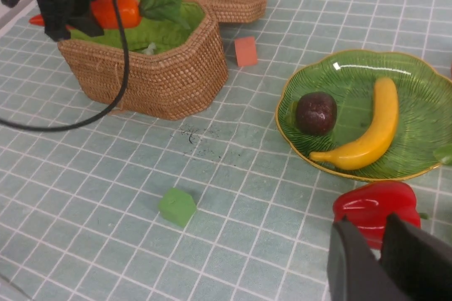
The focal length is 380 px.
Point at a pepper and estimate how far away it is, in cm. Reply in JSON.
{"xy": [375, 204], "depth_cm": 41.4}
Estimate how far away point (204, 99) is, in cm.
62.8
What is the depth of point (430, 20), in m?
0.68
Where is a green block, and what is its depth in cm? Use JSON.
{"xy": [177, 205], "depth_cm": 49.8}
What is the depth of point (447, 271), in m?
0.08
